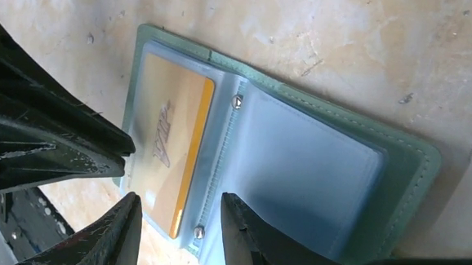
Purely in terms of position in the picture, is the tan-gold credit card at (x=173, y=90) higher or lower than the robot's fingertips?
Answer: Higher.
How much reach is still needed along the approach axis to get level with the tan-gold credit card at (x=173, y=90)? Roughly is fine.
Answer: Approximately 2 inches.
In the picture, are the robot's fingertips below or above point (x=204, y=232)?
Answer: Above.
